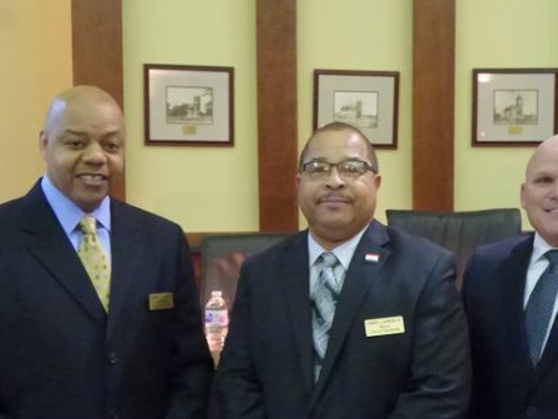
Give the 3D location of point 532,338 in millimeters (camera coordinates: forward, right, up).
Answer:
(1367, 552, -281)

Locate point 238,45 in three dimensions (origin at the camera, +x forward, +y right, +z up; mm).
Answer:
(4104, -249, 1025)

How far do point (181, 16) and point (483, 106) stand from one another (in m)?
1.98

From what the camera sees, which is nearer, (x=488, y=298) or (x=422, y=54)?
(x=488, y=298)

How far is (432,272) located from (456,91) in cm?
299

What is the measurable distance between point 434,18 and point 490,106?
0.67m

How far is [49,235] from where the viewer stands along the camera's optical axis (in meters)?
1.38

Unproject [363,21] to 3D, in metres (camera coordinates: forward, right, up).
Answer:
(4.11, 0.54, 1.19)

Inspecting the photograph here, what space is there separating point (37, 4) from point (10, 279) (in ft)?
12.1

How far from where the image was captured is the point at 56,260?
135 centimetres

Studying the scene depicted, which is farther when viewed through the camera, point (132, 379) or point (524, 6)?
point (524, 6)

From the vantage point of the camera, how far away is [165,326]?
1438 millimetres

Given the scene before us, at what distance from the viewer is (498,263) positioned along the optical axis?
1494mm

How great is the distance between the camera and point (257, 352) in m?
1.41

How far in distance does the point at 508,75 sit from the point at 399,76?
70 cm

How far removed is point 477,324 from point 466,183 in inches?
111

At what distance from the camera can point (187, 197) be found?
163 inches

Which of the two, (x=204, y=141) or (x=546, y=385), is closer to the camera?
(x=546, y=385)

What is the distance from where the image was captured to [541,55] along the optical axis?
4051mm

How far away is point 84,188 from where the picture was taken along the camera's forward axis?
1.37m

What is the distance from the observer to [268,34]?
402 centimetres
